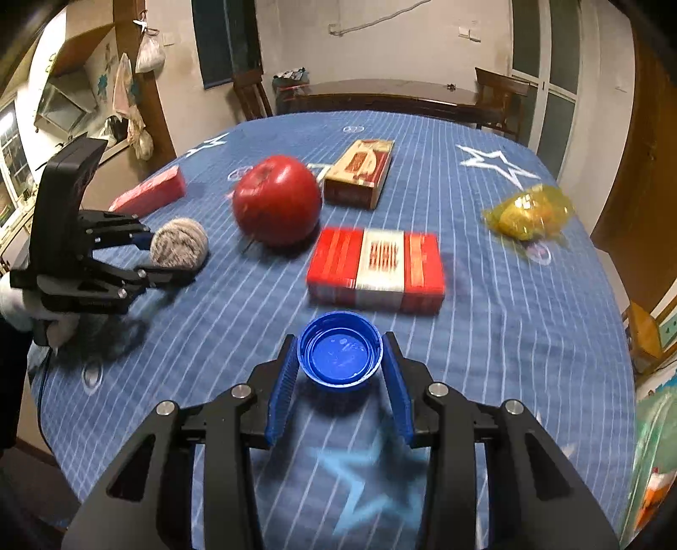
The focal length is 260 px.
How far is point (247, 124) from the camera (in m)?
0.577
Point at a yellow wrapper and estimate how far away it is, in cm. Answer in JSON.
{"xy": [537, 213], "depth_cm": 18.6}
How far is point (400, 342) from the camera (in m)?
0.152
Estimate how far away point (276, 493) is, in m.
0.095
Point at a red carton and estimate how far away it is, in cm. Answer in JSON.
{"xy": [358, 268], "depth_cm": 16.7}
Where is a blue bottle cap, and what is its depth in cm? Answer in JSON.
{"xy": [339, 352], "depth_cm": 12.1}
